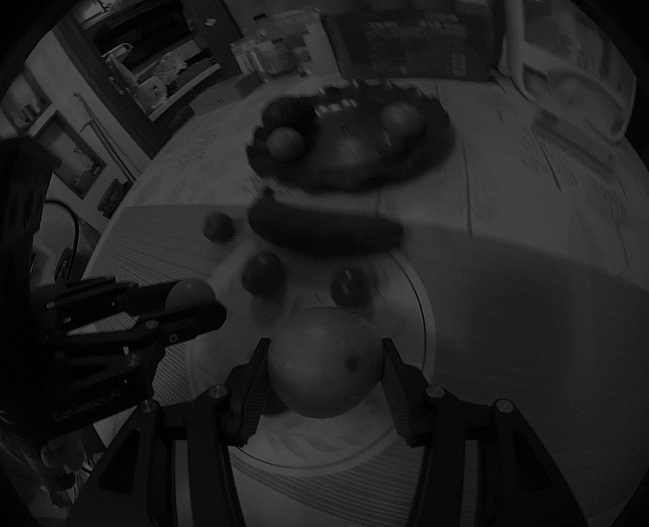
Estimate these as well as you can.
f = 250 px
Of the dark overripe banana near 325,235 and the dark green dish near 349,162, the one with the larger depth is the dark green dish.
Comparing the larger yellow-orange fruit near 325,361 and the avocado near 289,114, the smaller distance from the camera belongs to the larger yellow-orange fruit.
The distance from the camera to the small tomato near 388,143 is 20.2 centimetres.
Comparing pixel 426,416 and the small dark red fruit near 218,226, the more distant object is the small dark red fruit near 218,226.
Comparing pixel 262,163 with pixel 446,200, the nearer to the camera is pixel 446,200.
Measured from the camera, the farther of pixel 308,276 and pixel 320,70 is pixel 320,70.
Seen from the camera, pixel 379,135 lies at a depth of 20.7 centimetres.
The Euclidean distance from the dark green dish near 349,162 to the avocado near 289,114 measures 9.6 centimetres.
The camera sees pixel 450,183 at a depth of 19.5 centimetres.
